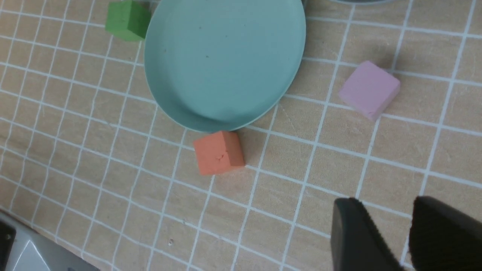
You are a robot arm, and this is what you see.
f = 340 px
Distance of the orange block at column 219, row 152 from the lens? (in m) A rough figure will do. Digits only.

0.33

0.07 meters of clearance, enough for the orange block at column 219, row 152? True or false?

true

